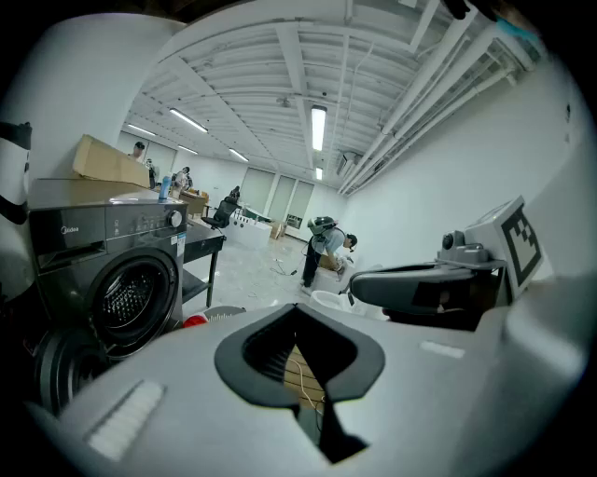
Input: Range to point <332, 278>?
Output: around 2206 millimeters
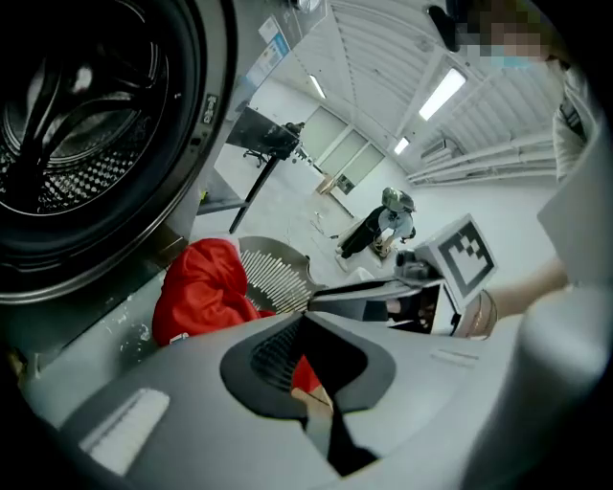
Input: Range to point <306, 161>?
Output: around 2833 millimeters
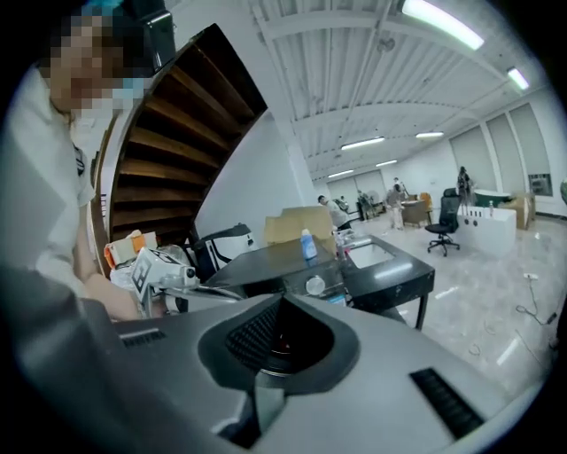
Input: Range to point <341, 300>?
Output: around 436 millimeters
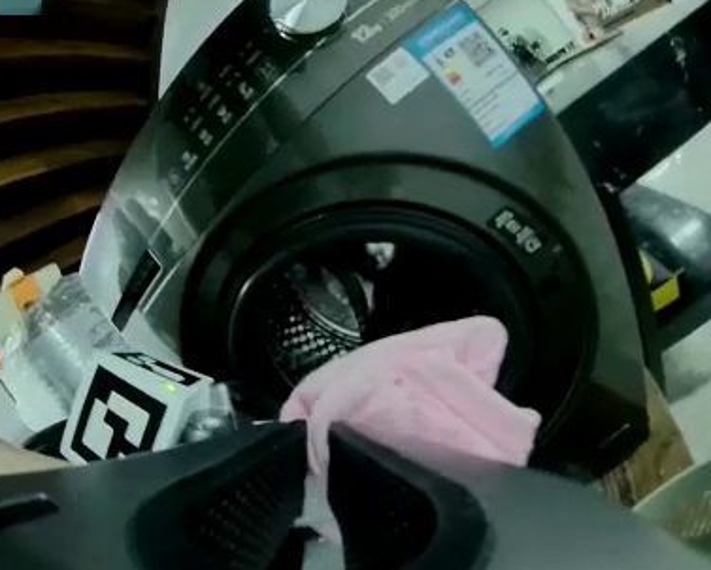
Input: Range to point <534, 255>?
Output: around 245 millimeters
